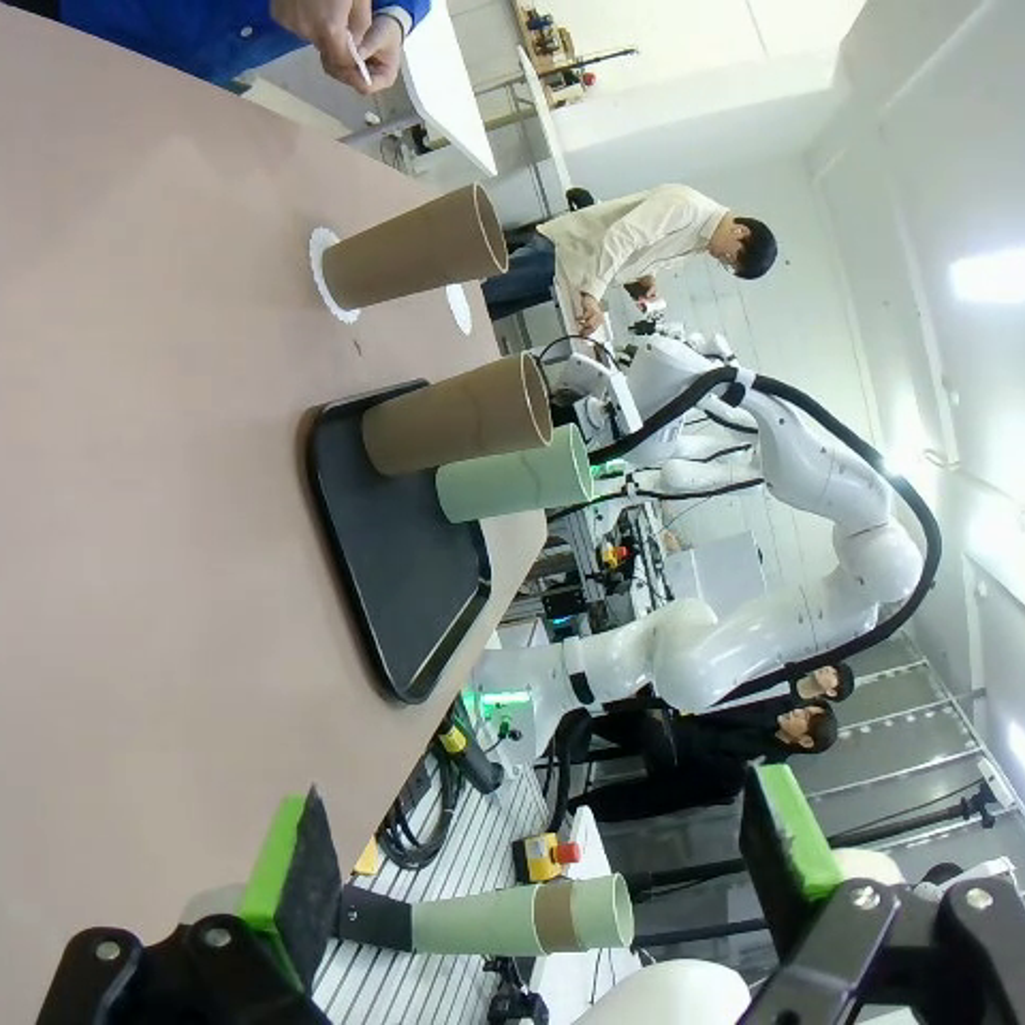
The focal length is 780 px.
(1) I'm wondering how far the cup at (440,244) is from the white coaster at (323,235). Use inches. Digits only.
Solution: 5.2
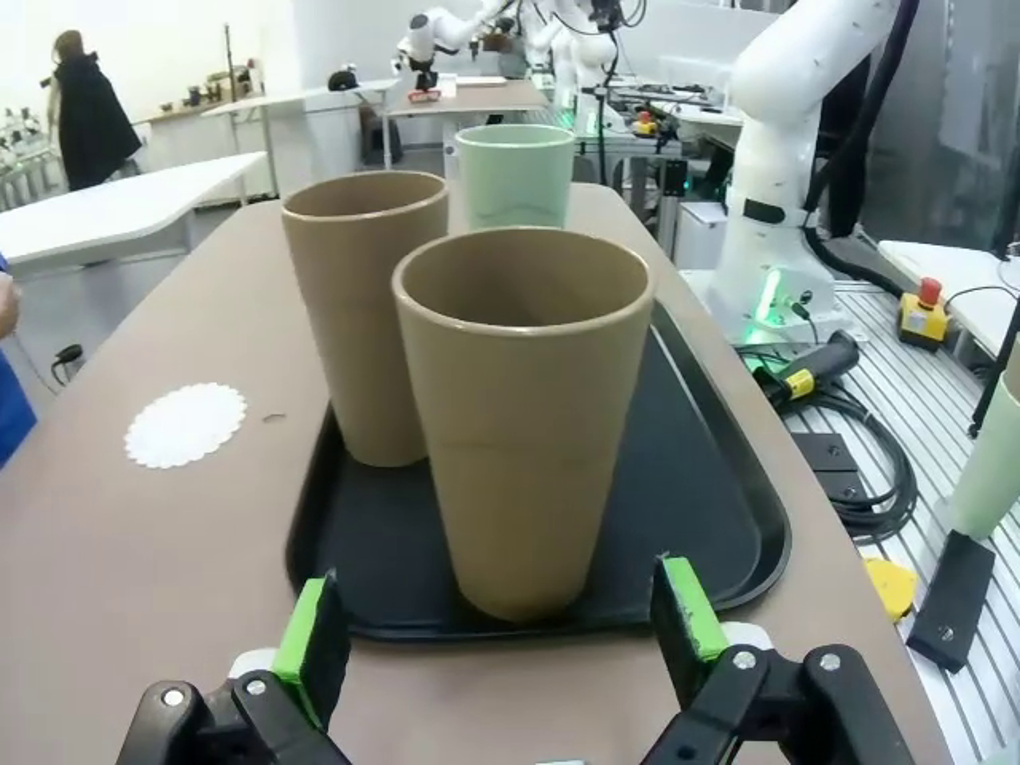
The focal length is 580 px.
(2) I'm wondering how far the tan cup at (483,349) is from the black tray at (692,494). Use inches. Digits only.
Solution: 8.1
